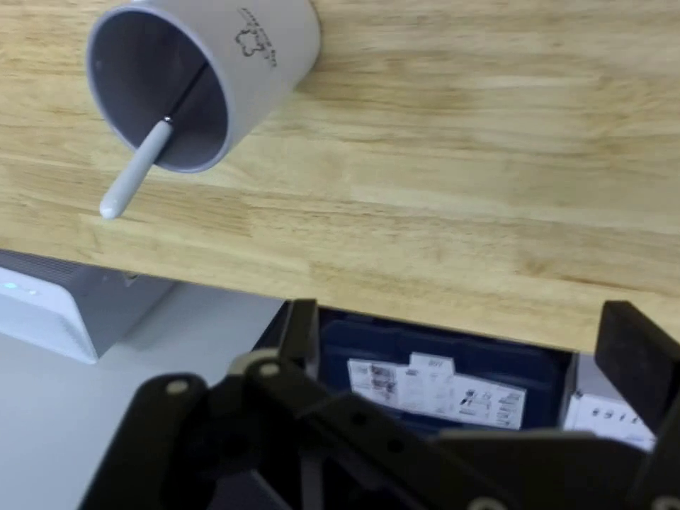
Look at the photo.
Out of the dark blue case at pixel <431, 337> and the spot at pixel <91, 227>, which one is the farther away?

dark blue case at pixel <431, 337>

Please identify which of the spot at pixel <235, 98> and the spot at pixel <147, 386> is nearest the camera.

spot at pixel <147, 386>

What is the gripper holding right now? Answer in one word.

Nothing

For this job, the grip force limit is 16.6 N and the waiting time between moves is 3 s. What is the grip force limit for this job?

16.6 N

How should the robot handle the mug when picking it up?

Grip it gently but firmly by its sides, keeping the utensil inside from falling out.

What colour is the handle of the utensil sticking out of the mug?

The handle is white.

